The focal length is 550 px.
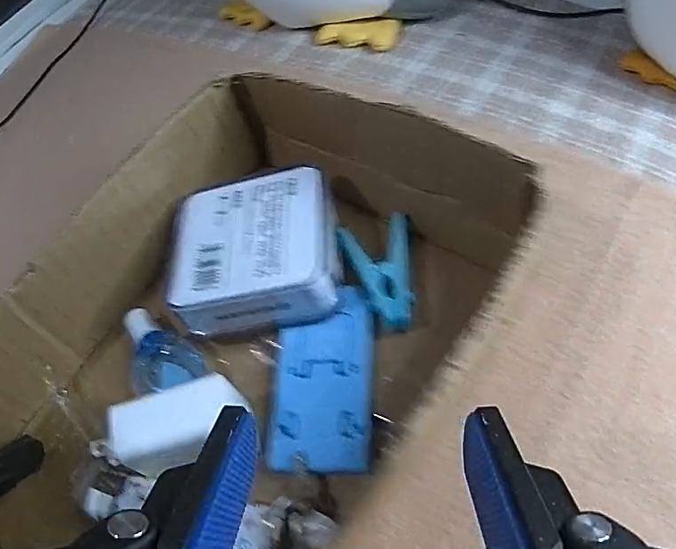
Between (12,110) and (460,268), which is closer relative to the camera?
(460,268)

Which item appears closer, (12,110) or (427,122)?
(427,122)

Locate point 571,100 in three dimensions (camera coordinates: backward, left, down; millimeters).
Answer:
(-284, -132, -100)

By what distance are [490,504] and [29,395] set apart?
0.750 ft

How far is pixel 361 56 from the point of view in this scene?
0.34 metres

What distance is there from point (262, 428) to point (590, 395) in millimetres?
131

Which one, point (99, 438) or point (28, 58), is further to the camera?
point (28, 58)

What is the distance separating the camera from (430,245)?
241 millimetres

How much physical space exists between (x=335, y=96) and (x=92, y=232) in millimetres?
123

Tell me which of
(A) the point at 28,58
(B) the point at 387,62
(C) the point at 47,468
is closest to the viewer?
(C) the point at 47,468

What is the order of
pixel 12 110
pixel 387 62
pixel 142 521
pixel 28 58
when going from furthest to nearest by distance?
pixel 28 58 > pixel 12 110 > pixel 387 62 > pixel 142 521

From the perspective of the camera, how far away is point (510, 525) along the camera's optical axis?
7.7cm

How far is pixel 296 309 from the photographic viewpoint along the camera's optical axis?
0.22m

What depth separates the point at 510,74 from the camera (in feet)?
1.00

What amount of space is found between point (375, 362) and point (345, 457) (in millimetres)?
42

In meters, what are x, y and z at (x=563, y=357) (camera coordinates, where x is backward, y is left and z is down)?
(-0.206, -0.090, 0.033)

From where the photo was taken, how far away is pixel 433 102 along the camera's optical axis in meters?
0.30

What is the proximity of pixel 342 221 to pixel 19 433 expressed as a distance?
194 mm

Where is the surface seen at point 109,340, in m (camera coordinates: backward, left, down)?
(-0.257, 0.114, 0.033)

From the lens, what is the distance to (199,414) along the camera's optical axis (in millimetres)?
186

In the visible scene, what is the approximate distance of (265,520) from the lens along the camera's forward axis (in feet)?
0.60

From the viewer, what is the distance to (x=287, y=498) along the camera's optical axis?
0.20m

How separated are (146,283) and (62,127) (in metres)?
0.21
